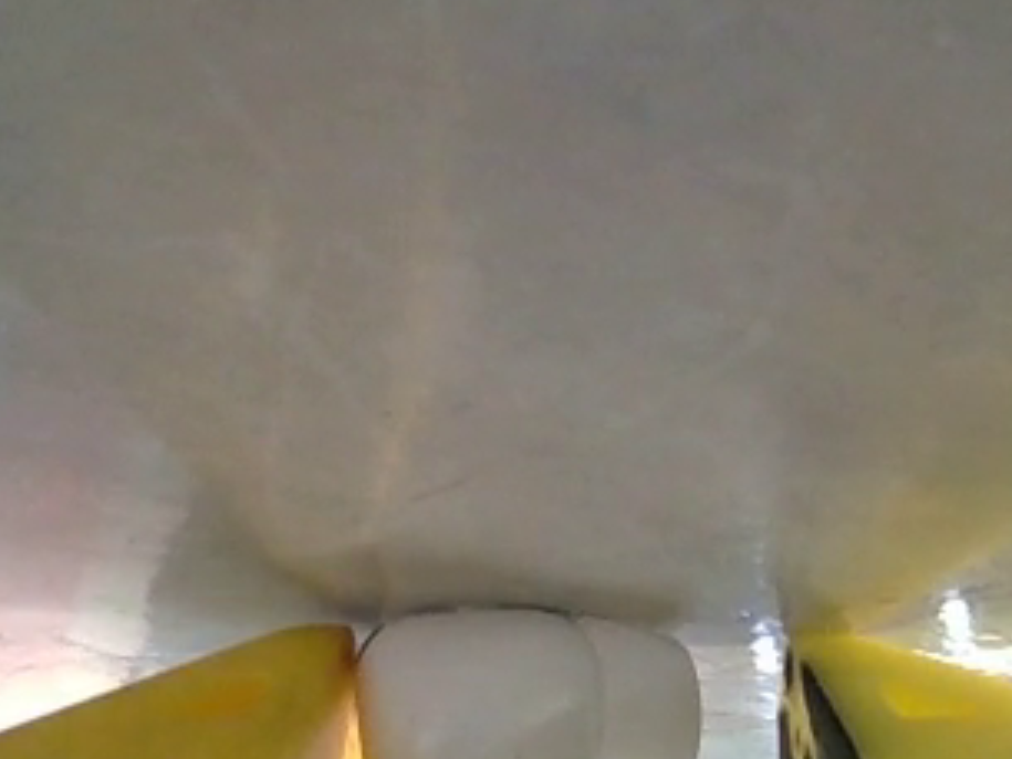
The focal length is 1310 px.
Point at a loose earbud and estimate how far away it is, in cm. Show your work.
Location: (522, 724)
Edges: (368, 745), (700, 697)
Span in the image = √((700 − 368)² + (745 − 697)²) = 335 px
True span ≈ 2.2 cm
Distance = focal length × true span / span in the image = 1310 × 2.2 / 335 = 8.6 cm
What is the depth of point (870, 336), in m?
0.05
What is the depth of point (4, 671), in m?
0.12
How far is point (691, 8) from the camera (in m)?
0.04
